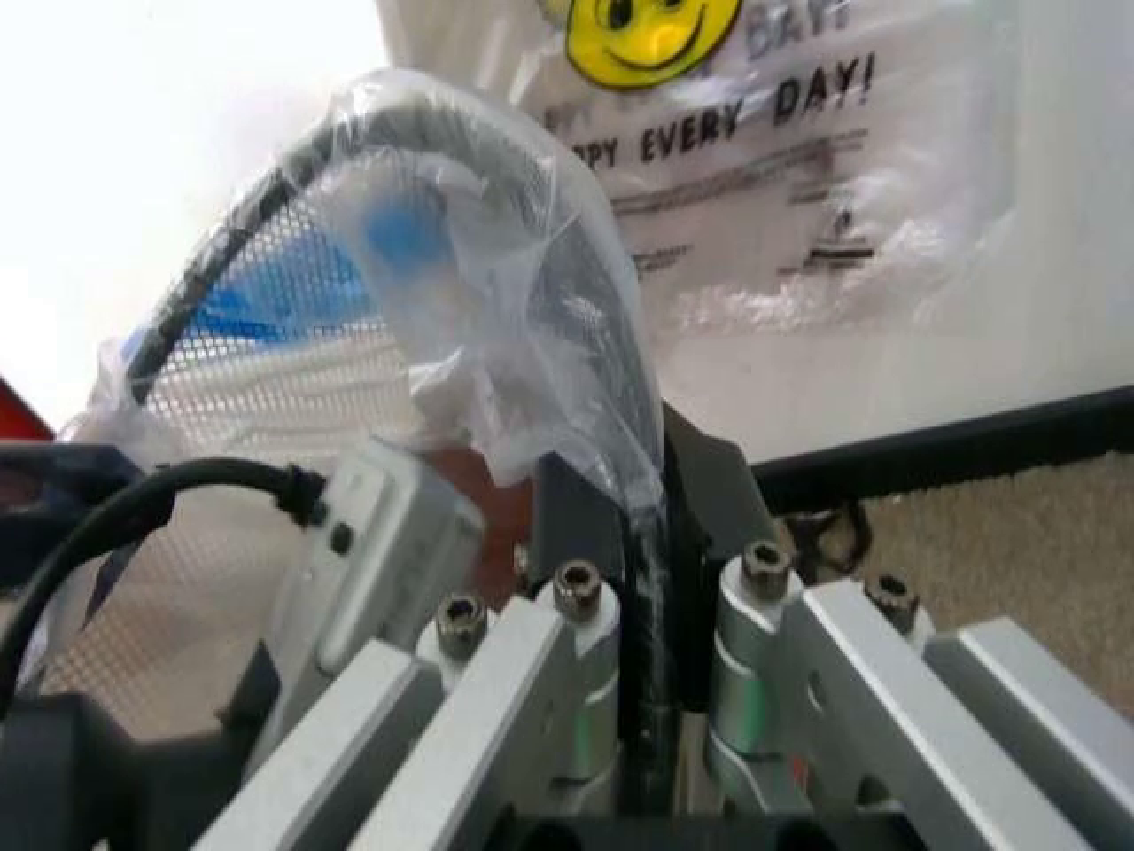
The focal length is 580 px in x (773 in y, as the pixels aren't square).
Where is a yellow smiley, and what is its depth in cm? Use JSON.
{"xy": [624, 43], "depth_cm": 33.5}
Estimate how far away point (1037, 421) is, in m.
0.441
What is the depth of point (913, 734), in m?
0.059
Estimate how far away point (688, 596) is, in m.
0.096
